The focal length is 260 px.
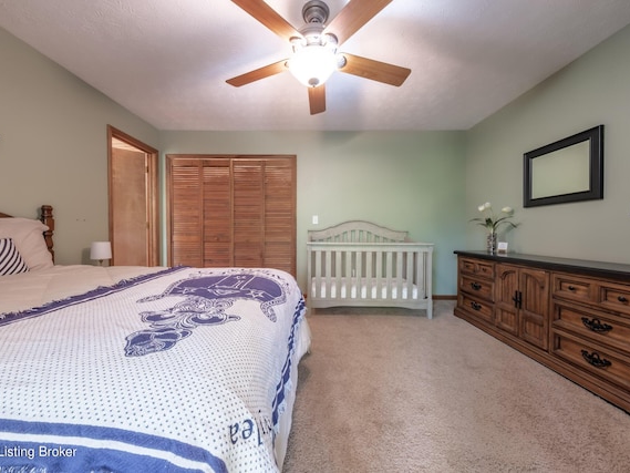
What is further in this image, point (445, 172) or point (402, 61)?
point (445, 172)

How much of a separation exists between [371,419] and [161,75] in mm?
2975

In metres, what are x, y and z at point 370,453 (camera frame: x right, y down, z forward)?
(0.24, 0.96, 1.18)

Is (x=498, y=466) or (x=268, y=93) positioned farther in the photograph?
(x=268, y=93)

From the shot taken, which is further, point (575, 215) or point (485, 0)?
point (575, 215)

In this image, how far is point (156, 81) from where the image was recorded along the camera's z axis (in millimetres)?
2301

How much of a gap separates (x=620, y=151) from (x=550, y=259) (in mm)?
832

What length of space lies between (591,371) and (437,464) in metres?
1.29

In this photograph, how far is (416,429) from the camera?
4.34 feet

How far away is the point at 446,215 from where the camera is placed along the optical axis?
142 inches

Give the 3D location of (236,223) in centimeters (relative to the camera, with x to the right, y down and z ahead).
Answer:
(-110, -19, 359)

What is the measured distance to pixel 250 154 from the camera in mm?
3528

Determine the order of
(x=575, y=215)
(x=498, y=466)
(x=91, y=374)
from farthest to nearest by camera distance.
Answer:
(x=575, y=215)
(x=498, y=466)
(x=91, y=374)

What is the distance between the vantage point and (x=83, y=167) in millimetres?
2331

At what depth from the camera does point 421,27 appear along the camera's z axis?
67.9 inches

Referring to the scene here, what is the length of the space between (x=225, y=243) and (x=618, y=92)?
3877 millimetres

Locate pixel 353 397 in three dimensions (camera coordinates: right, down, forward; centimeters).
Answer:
(22, 94, 155)

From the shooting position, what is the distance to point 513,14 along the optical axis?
1648 millimetres

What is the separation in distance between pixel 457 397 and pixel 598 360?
876mm

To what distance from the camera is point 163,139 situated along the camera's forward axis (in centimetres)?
348

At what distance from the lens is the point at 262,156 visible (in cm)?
353

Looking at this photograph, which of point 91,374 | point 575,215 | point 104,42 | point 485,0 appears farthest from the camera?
point 575,215

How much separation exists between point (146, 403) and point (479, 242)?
3.70m
